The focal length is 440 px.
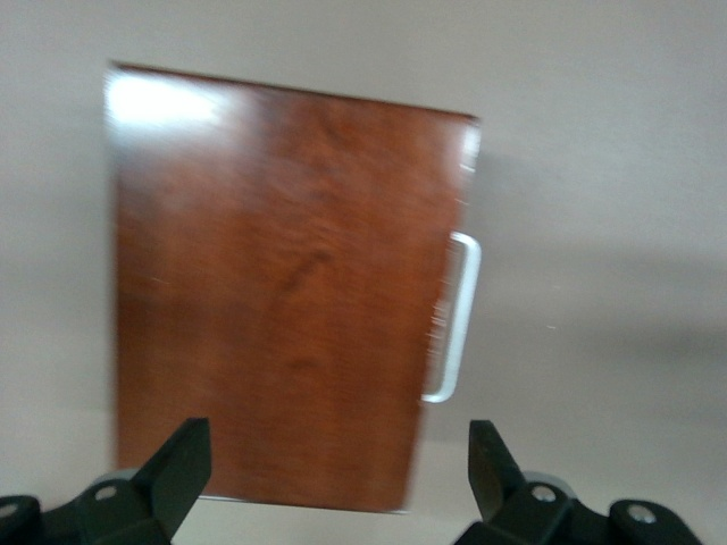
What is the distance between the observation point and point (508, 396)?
607mm

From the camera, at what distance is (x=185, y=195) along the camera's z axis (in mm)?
320

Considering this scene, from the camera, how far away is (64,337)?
0.561m

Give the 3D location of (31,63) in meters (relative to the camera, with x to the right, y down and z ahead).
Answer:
(-0.373, -0.238, 0.486)

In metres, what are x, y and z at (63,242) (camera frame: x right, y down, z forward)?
(-0.372, -0.043, 0.533)

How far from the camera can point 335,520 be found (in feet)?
2.114

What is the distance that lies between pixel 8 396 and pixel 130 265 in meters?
0.420

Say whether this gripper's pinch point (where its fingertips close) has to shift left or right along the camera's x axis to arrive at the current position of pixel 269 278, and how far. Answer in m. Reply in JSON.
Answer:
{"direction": "left", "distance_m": 0.064}

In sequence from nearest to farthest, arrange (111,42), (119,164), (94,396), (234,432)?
(119,164), (234,432), (111,42), (94,396)

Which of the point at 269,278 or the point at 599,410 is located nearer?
the point at 269,278

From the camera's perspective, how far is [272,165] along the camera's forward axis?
31.7 cm

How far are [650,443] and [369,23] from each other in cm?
68.1

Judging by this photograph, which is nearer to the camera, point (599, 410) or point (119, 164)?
point (119, 164)

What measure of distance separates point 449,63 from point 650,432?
57.9 centimetres

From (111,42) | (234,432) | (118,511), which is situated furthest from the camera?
(111,42)

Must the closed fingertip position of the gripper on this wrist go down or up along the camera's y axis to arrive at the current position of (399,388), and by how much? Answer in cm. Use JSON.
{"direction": "down", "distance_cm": 3.0}

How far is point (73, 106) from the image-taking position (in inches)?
19.60

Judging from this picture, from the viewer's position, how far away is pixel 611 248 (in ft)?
1.844

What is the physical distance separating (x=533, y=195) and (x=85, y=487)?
0.725 meters

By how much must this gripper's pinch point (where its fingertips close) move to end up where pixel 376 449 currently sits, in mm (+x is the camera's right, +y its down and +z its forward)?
(18, 84, 211)

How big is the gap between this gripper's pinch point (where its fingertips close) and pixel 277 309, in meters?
0.191

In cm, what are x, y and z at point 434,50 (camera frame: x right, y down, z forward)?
(7.7, -25.8, 49.8)

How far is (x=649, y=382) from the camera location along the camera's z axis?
24.02 inches

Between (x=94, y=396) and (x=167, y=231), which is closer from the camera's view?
(x=167, y=231)

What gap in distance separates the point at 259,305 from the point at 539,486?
26.6 cm

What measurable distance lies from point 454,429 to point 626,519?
550mm

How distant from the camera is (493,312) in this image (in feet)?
1.892
